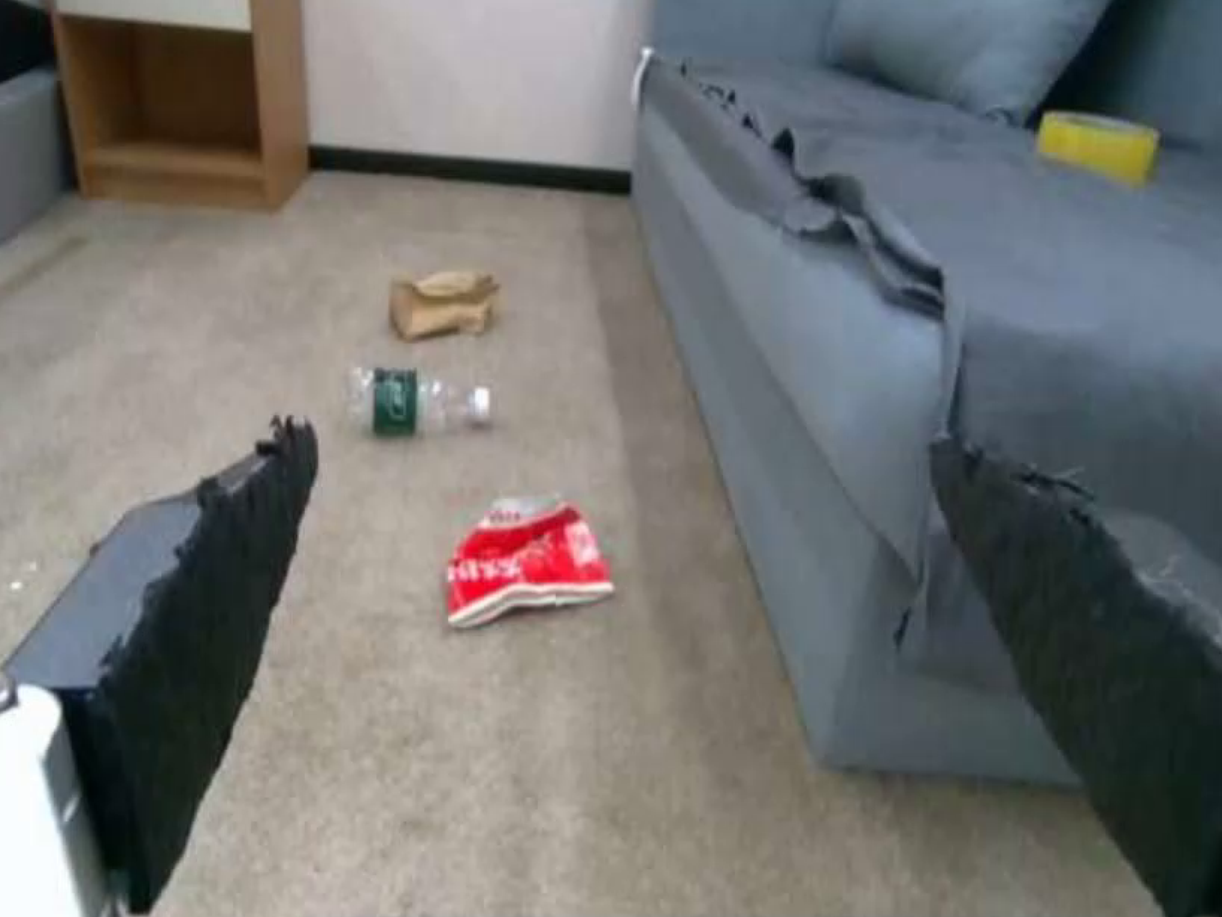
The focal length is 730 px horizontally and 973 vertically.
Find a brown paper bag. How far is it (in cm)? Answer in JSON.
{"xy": [444, 303], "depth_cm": 117.2}
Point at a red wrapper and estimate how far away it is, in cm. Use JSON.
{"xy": [528, 557], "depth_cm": 73.4}
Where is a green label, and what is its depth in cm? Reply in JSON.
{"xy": [393, 386], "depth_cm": 90.7}
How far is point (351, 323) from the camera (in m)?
1.171
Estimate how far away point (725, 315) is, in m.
0.885
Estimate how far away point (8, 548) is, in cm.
71.2
